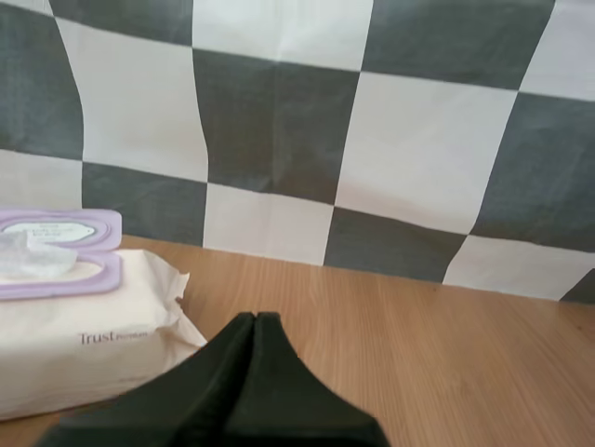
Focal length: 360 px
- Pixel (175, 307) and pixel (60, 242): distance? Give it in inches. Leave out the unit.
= 5
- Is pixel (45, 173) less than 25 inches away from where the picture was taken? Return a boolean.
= True
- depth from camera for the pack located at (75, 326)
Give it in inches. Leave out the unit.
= 9
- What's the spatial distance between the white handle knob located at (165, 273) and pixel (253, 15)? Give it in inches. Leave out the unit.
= No white handle knob in view.
